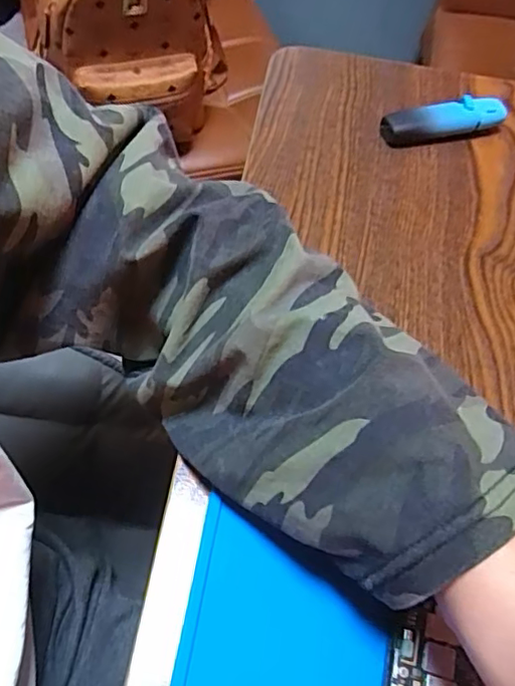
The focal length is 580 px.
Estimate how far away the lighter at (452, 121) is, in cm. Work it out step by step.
Edge pixels: (380, 134), (508, 108)
Real size ~ 8.8 cm
Size in the image = sqrt((508 - 380)**2 + (134 - 108)**2) = 131 px
Distance = focal length * real size / size in the image = 580 * 8.8 / 131 = 39.0 cm
